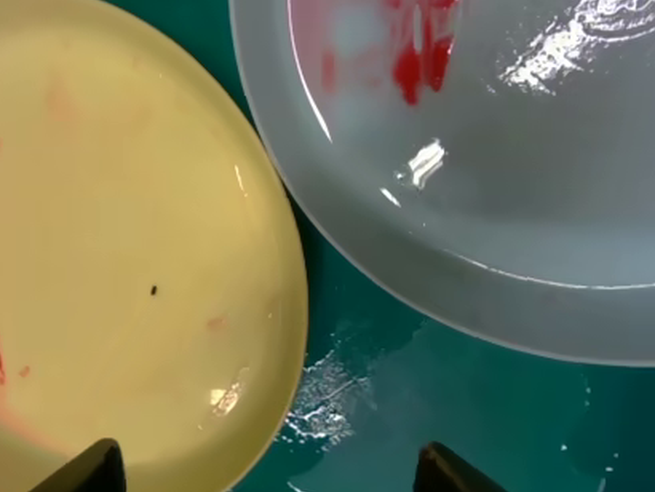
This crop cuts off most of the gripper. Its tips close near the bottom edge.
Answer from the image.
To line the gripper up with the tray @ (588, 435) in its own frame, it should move 100 millimeters to the right and 40 millimeters down.
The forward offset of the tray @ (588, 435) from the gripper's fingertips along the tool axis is 55 millimeters.
